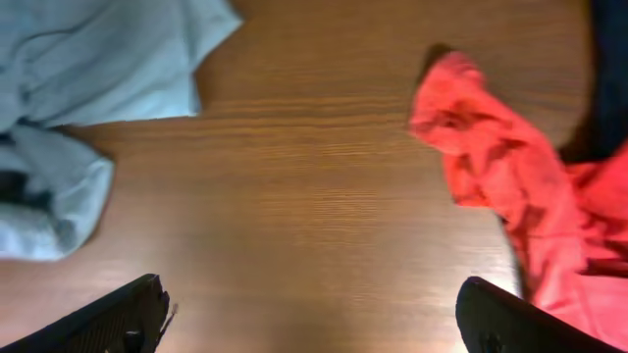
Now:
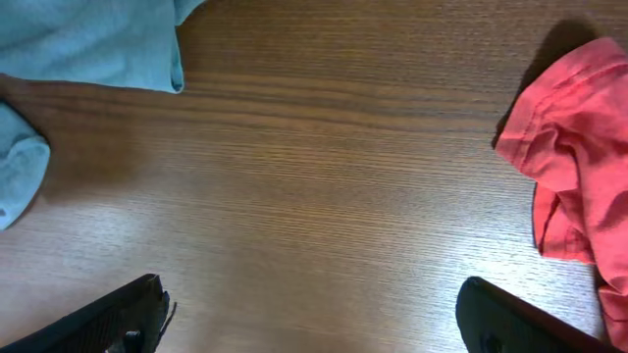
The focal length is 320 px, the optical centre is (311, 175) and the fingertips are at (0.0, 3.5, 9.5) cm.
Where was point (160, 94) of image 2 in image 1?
[182, 119]
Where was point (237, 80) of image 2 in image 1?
[232, 105]
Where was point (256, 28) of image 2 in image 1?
[242, 70]
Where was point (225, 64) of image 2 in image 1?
[222, 95]
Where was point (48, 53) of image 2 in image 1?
[108, 102]
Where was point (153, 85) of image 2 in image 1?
[178, 113]
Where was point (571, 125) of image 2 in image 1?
[451, 108]
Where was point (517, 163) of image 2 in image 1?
[424, 139]
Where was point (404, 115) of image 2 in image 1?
[344, 115]
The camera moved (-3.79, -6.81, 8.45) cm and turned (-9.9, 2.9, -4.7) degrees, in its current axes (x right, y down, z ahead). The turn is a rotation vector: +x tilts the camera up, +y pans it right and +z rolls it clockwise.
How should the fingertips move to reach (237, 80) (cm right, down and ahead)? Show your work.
Same point in image 1: (232, 105)
Lens distortion: small
With the camera's turn undone = (232, 105) rotated by (9.9, -2.9, 4.7) degrees = (218, 35)
Disparity in y = 35 - 80 = -45 px
Pixels from centre = 35 - 175 = -140 px
Depth = (focal length * move down - pixels from centre * move ahead) / disparity = (320 * (-6.81) - (-140) * 8.45) / (-45) = (-2179.2 - (-1183)) / (-45) = -996.2 / (-45) = 22.1 cm
Right of the camera = (x - centre x) * depth / focal length = (237 - 311) * 22.1 / 320 = -5.1 cm
Down from the camera = (y - centre y) * depth / focal length = (80 - 175) * 22.1 / 320 = -6.6 cm
Offset = (right, down, depth) - fingertips = (-5.1, -6.6, 22.1) - (0.0, 3.5, 9.5) = (-5.1, -10.1, 12.6) cm
Between the fingers? no
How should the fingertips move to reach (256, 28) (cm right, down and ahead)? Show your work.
Same point in image 1: (242, 70)
Lens distortion: small
With the camera's turn undone = (242, 70) rotated by (9.9, -2.9, 4.7) degrees = (231, -4)
Disparity in y = -4 - 28 = -32 px
Pixels from centre = -4 - 175 = -179 px
Depth = (focal length * move down - pixels from centre * move ahead) / disparity = (320 * (-6.81) - (-179) * 8.45) / (-32) = (-2179.2 - (-1512.55)) / (-32) = -666.65 / (-32) = 20.8 cm
Right of the camera = (x - centre x) * depth / focal length = (256 - 311) * 20.8 / 320 = -3.6 cm
Down from the camera = (y - centre y) * depth / focal length = (28 - 175) * 20.8 / 320 = -9.6 cm
Offset = (right, down, depth) - fingertips = (-3.6, -9.6, 20.8) - (0.0, 3.5, 9.5) = (-3.6, -13.1, 11.3) cm
Between the fingers? no
